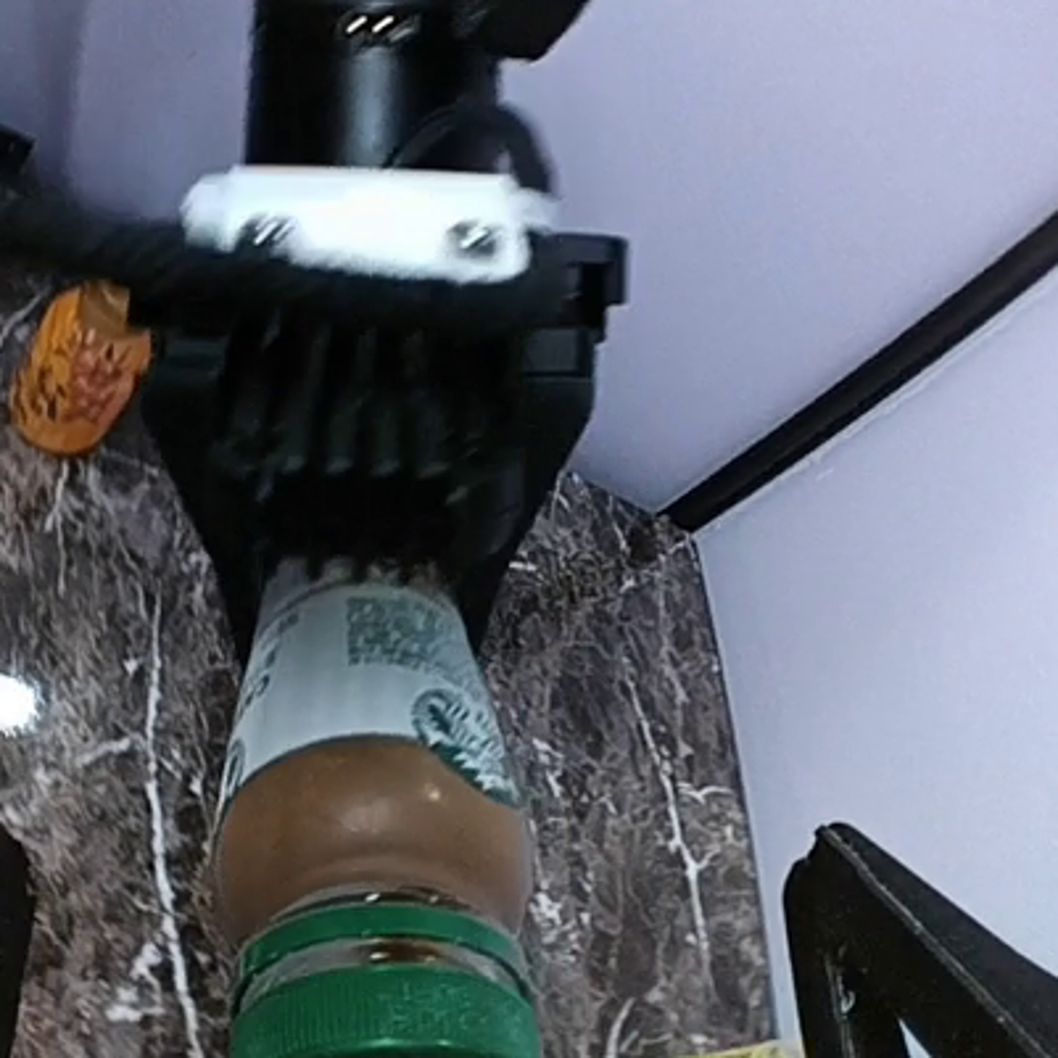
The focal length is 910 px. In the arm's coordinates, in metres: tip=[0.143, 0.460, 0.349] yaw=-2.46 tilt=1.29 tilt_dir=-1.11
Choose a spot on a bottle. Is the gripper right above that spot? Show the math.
Bottle: at (373, 869)
Going straight down, the gripper lands at: (336, 914)
Offset right in the picture: about 0.006 m
Offset up in the picture: about 0.007 m
Picture right, in the arm's axes = (cos(yaw), sin(yaw)) = (cos(-2.46), sin(-2.46)) = (-0.777, -0.630)
Picture up, in the arm's axes = (-sin(yaw), cos(yaw)) = (0.630, -0.777)
Move = offset right * picture right + offset up * picture up = 0.006 * (-0.777, -0.630) + 0.007 * (0.630, -0.777) = (0.000, -0.009) m
Target = tip + move = (0.143, 0.460) + (0.000, -0.009) = (0.143, 0.451) m
Distance to move = sqrt(0.000^2 + (-0.009)^2) = 0.009 m
Lined up (within 0.02 m)? 0.009 < 0.02, so yes
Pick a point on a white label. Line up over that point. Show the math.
White label: at (357, 658)
Going straight down, the gripper lands at: (336, 914)
Offset right in the picture: about 0.008 m
Offset up in the picture: about 0.045 m
Picture right, in the arm's axes = (cos(yaw), sin(yaw)) = (cos(-2.46), sin(-2.46)) = (-0.777, -0.630)
Picture up, in the arm's axes = (-sin(yaw), cos(yaw)) = (0.630, -0.777)
Move = offset right * picture right + offset up * picture up = 0.008 * (-0.777, -0.630) + 0.045 * (0.630, -0.777) = (0.022, -0.040) m
Target = tip + move = (0.143, 0.460) + (0.022, -0.040) = (0.165, 0.420) m
Distance to move = sqrt(0.022^2 + (-0.040)^2) = 0.046 m
Lined up before the move (within 0.02 m)? 0.046 >= 0.02, so no
